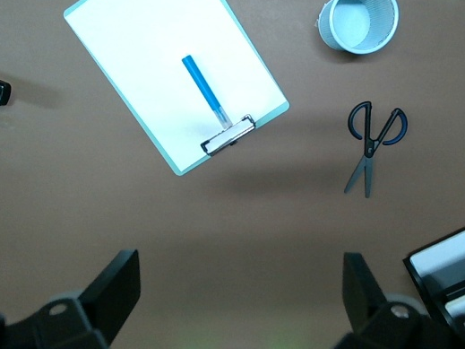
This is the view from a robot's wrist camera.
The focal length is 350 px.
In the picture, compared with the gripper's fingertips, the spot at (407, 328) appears lower.
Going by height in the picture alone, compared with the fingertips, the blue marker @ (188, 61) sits higher.
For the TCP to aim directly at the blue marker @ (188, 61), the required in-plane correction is 4 inches left and 5 inches up.
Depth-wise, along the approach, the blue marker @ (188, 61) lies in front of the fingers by 15 inches.
